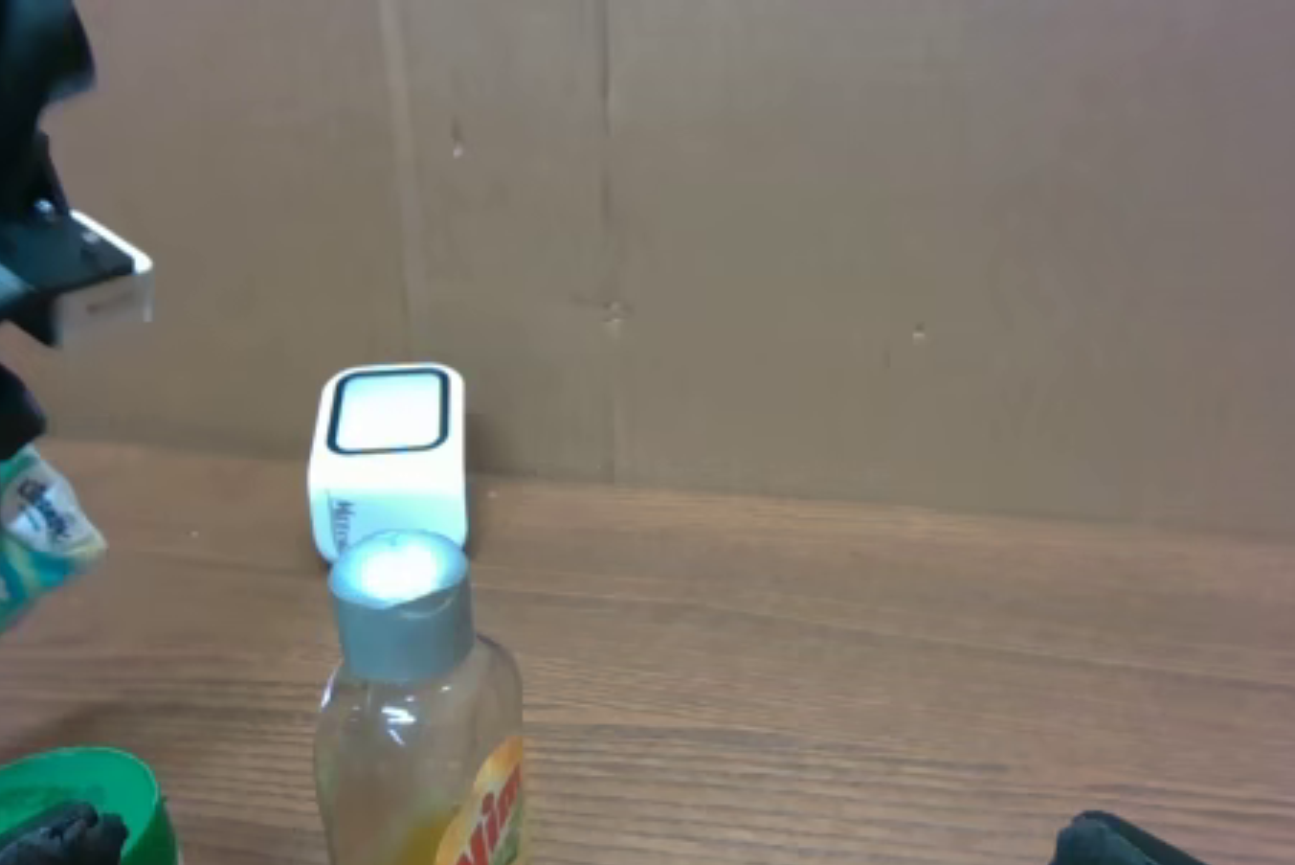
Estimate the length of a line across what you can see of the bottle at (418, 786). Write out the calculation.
Physical size ≈ 4.7 cm
Edge pixels: (320, 795), (520, 777)
Size in pixels = sqrt((520 - 320)^2 + (795 - 777)^2) = 201 px
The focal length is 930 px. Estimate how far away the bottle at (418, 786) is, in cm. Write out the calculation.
Depth = focal length * physical size / size in pixels = 930 * 4.7 / 201 = 21.7 cm
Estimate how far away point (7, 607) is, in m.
0.354
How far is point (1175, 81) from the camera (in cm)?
47.8
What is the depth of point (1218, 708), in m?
0.413
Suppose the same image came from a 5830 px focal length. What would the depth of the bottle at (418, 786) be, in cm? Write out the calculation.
Depth = focal length * physical size / size in pixels = 5830 * 4.7 / 201 = 136.3 cm
